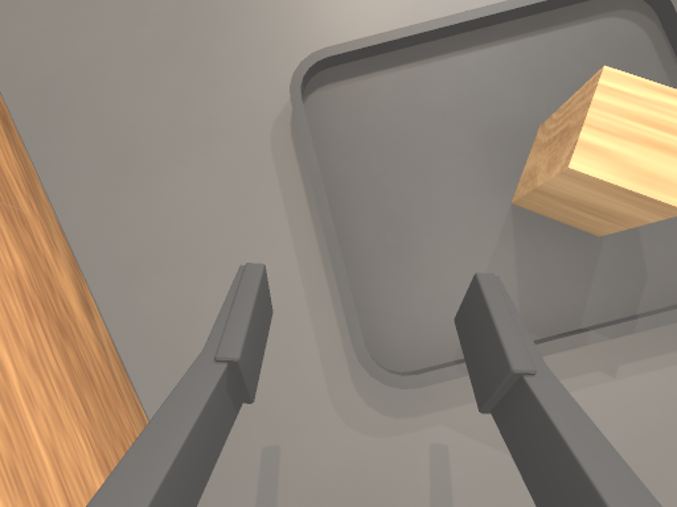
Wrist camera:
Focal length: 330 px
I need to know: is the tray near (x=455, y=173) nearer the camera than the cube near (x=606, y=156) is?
no
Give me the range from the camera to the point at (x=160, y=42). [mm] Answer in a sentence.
Looking through the camera, the point at (x=160, y=42) is about 185 millimetres away.
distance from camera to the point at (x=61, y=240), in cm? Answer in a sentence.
The depth of the point at (x=61, y=240) is 23.0 centimetres.
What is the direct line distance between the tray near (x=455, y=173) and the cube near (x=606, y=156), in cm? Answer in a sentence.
The tray near (x=455, y=173) and the cube near (x=606, y=156) are 5.9 centimetres apart.
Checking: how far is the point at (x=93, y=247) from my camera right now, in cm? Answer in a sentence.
Seen from the camera, the point at (x=93, y=247) lies at a depth of 16.9 centimetres.
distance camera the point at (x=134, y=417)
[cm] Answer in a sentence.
The distance between the lens and the point at (x=134, y=417) is 20.6 centimetres.
